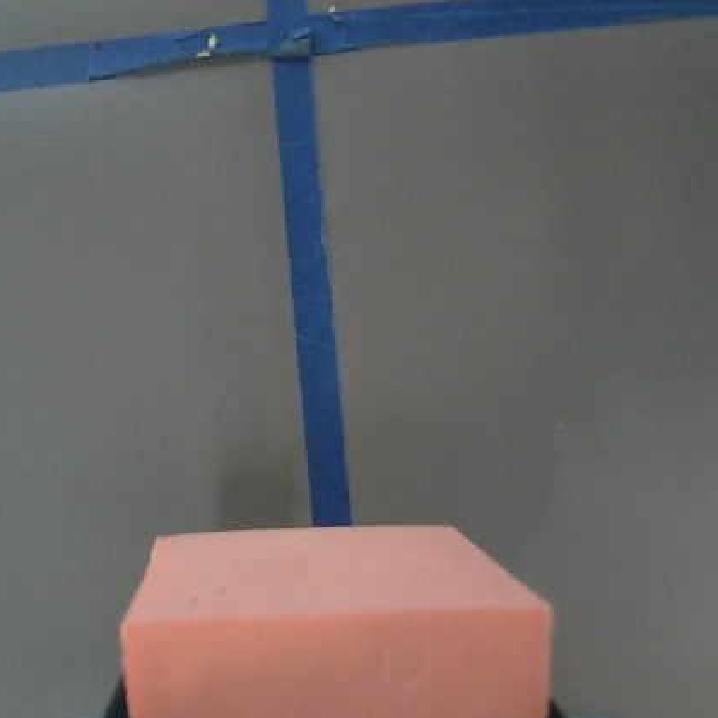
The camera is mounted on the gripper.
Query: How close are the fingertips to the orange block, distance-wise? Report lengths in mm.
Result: 51
